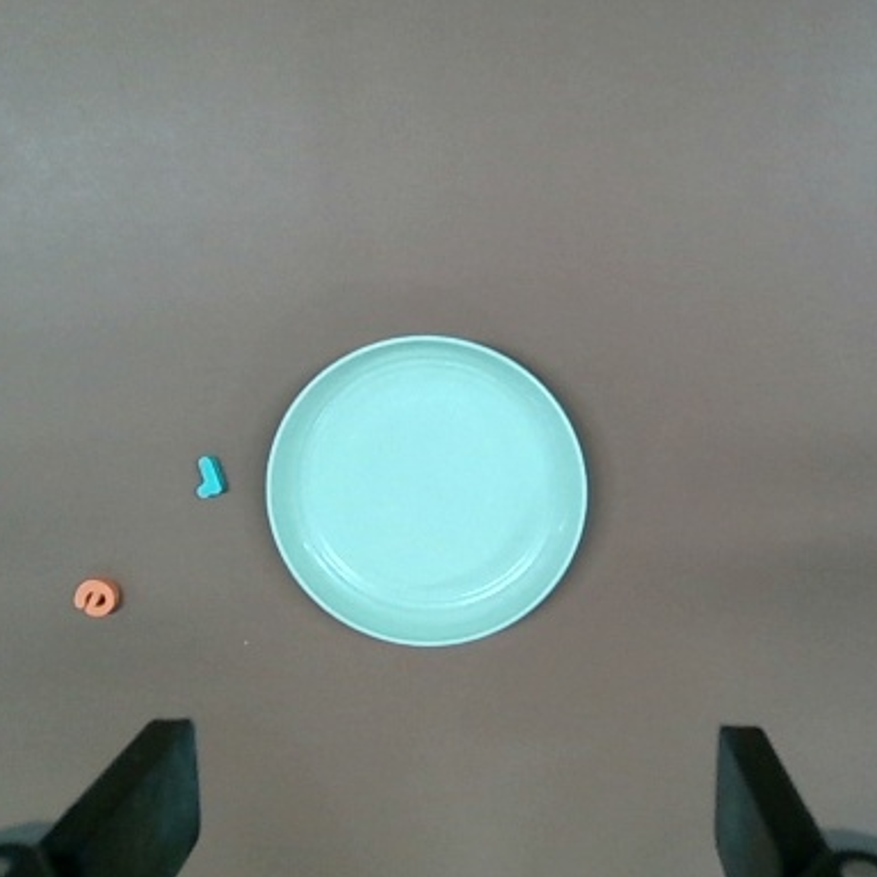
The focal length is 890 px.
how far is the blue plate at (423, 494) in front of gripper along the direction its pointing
It's 406 millimeters.
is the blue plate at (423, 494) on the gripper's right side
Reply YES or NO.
NO
